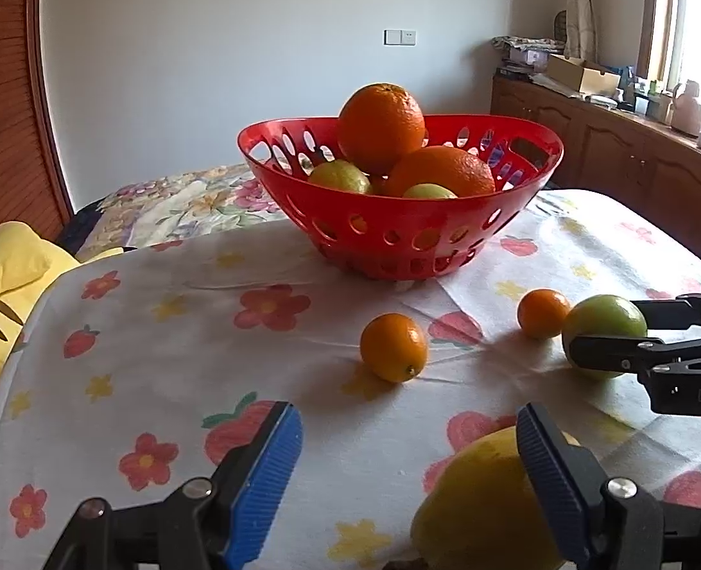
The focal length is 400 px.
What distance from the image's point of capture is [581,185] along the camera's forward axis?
1.50 m

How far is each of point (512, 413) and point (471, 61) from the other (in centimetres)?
223.3

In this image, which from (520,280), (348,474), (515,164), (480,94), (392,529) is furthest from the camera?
(480,94)

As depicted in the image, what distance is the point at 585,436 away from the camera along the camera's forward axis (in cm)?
16.6

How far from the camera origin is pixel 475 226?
0.22 metres

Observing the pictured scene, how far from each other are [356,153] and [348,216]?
13.4cm

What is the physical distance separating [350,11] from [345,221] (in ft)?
6.38

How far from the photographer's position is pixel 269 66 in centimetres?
173.0

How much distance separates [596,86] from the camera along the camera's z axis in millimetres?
1342

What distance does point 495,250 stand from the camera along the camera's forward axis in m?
0.32

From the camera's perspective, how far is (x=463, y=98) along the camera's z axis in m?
2.02

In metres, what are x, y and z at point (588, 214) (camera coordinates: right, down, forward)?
(0.261, -0.084, 0.378)

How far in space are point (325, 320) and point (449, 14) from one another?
2134 mm

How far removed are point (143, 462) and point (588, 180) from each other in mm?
1787

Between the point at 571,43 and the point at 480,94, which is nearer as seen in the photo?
the point at 571,43

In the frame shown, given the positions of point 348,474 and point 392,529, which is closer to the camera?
point 392,529

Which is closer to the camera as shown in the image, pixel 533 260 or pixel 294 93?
pixel 533 260

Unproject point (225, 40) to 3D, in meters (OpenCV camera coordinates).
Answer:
(-0.654, -1.186, 1.593)

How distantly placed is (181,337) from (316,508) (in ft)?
0.50

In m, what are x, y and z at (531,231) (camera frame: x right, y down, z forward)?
(0.170, -0.053, 0.344)

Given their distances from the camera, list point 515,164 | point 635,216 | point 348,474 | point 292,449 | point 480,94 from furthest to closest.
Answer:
point 480,94 → point 635,216 → point 515,164 → point 348,474 → point 292,449

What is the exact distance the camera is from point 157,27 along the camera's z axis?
1.45 meters

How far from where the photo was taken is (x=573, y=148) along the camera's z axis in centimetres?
149.0
